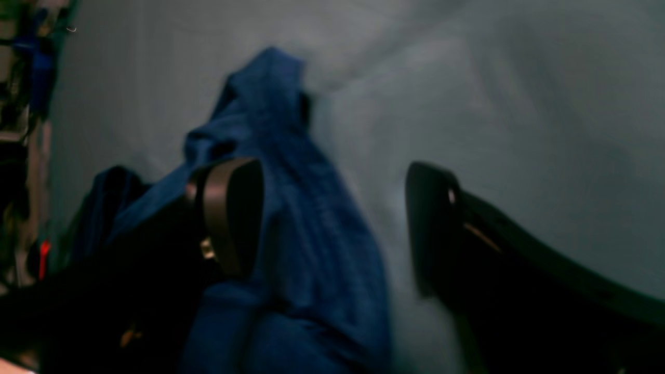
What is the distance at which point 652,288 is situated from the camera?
78 mm

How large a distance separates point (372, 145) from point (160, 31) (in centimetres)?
23.3

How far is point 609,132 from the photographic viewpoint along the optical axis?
0.083 metres

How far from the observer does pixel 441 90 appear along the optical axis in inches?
4.36

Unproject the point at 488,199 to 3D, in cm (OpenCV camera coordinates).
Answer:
(5.6, 0.4, 10.3)

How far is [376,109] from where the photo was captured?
0.127 m

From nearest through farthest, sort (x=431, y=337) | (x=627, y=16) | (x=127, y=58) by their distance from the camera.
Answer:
(x=627, y=16)
(x=431, y=337)
(x=127, y=58)

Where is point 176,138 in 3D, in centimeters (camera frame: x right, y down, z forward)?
(-12.9, -4.0, 23.3)

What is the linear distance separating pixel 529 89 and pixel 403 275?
0.083 m

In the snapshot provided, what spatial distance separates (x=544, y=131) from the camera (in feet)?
0.303

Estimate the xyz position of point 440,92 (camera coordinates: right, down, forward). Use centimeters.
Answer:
(4.2, -3.7, 11.1)

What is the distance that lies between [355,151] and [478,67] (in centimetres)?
5.9

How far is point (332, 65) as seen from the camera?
0.140 meters

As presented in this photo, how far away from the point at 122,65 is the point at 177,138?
0.145 metres

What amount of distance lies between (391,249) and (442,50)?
0.084m

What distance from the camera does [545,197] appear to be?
0.093 metres

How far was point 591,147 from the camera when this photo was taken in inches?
3.37

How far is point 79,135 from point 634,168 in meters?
0.549

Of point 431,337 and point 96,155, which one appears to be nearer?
point 431,337

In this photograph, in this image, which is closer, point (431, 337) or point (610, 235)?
point (610, 235)

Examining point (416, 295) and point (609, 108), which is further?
point (416, 295)

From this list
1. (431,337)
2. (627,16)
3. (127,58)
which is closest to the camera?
(627,16)

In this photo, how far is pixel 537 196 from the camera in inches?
3.69
